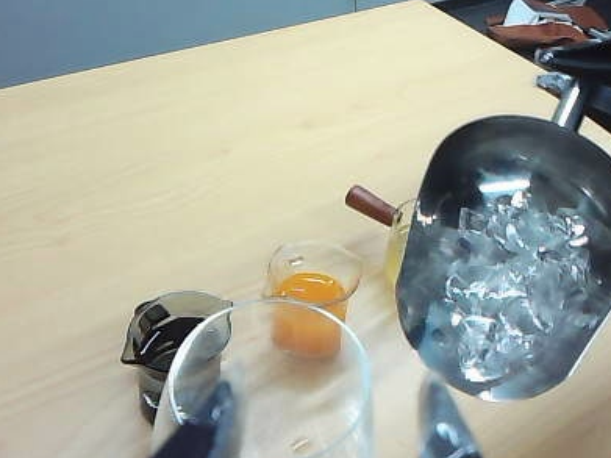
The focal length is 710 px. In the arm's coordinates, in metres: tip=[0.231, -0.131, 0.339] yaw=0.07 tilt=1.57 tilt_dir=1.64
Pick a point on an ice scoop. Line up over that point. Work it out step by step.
Ice scoop: pixel (524, 249)
Spot straight below the gripper: below the picture
Error right in the picture ~ 0.088 m
Error up in the picture ~ 0.233 m
Picture right, in the arm's axes = (cos(yaw), sin(yaw)) = (cos(0.07), sin(0.07)) = (0.998, 0.070)
Picture up, in the arm's axes = (-sin(yaw), cos(yaw)) = (-0.070, 0.998)
Move = error right * picture right + error up * picture up = 0.088 * (0.998, 0.070) + 0.233 * (-0.070, 0.998) = (0.072, 0.239) m
Goal = tip + move = (0.231, -0.131) + (0.072, 0.239) = (0.303, 0.108) m
Length of the move = sqrt(0.072**2 + 0.239**2) = 0.250 m
Lined up before the move (within 0.02 m)? 0.250 >= 0.02, so no
